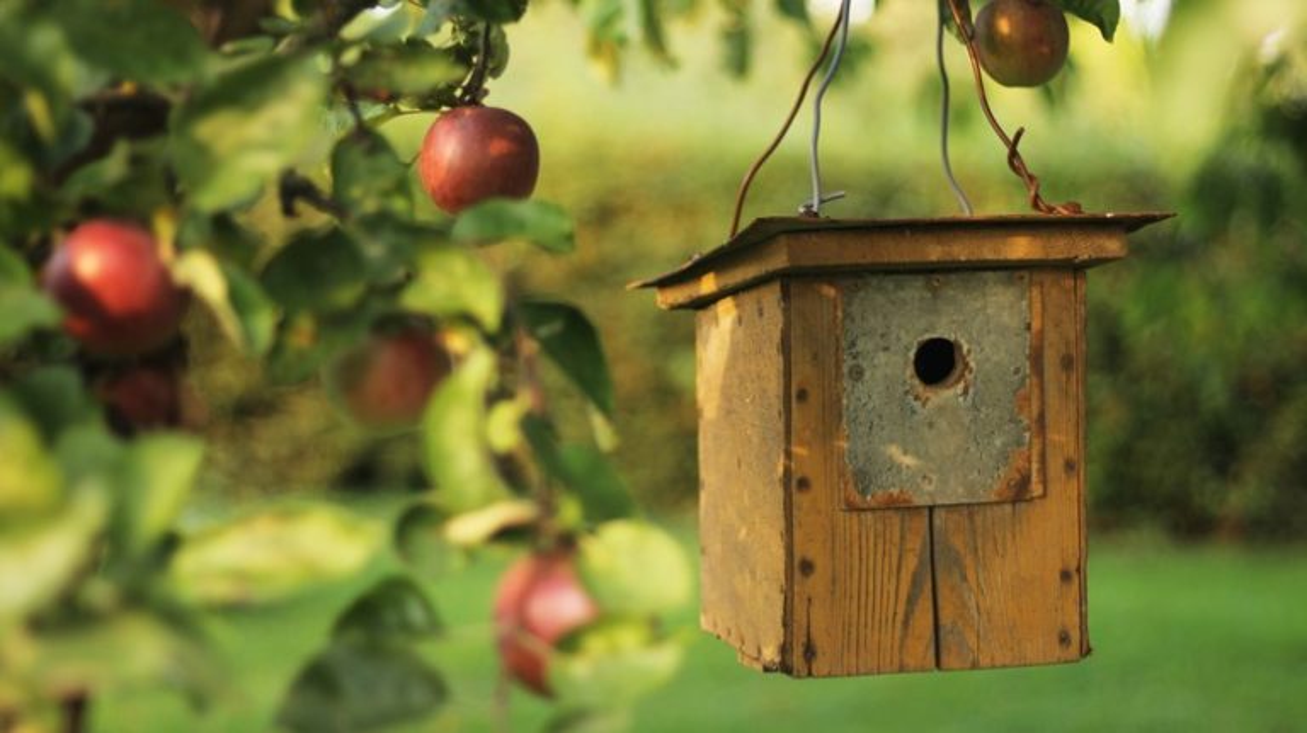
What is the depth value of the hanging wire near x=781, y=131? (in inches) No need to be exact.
63 in
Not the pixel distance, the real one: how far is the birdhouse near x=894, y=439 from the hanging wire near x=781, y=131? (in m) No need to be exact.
0.20 m
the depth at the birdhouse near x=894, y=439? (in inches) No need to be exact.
63 in
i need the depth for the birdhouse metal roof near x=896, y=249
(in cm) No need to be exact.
156 cm
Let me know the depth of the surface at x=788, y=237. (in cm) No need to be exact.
153 cm
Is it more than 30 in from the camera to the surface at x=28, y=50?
Yes
